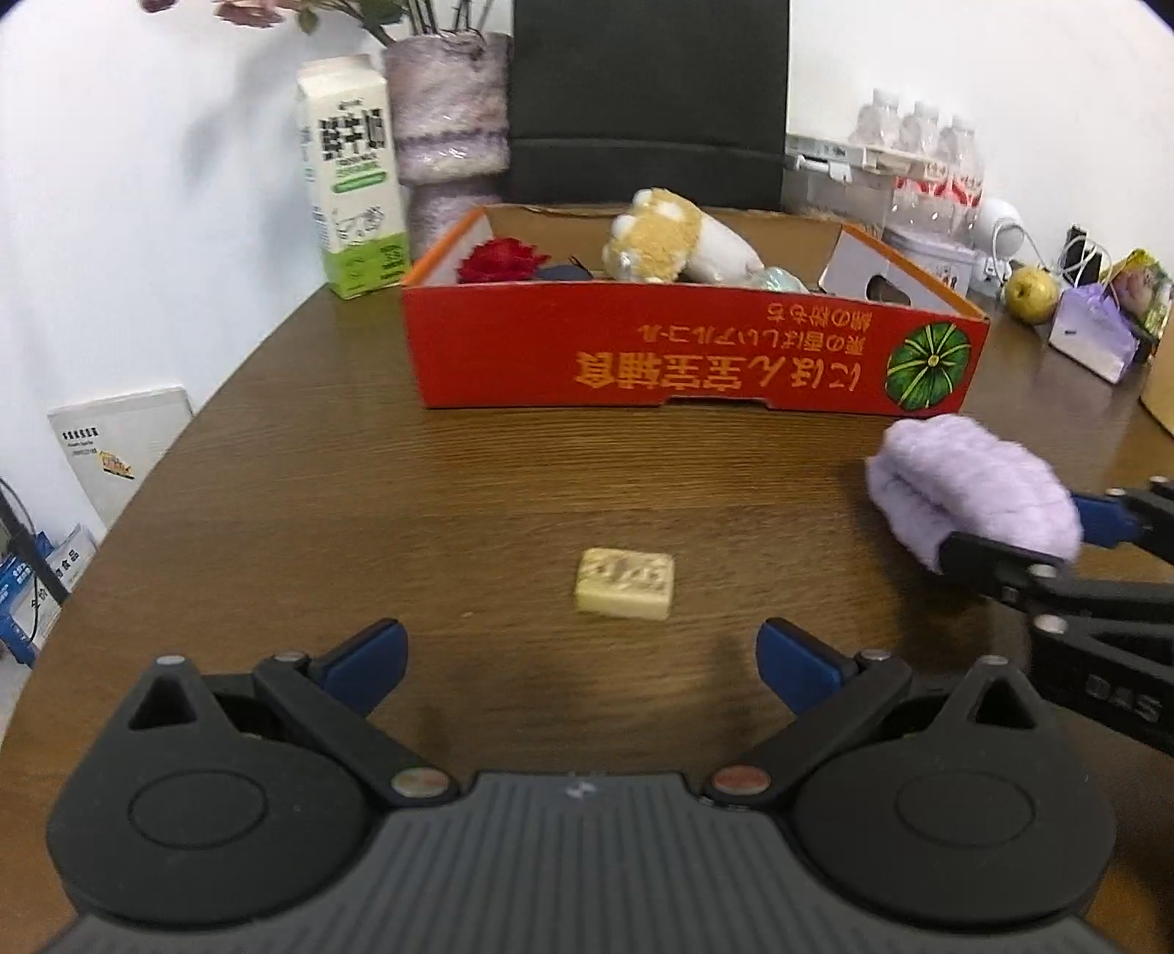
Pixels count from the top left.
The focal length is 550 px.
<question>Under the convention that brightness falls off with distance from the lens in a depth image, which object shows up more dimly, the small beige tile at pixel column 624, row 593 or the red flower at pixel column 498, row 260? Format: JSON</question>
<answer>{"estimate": "the red flower"}</answer>
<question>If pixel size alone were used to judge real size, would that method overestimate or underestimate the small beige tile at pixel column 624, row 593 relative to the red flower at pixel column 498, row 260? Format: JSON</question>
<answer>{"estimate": "overestimate"}</answer>
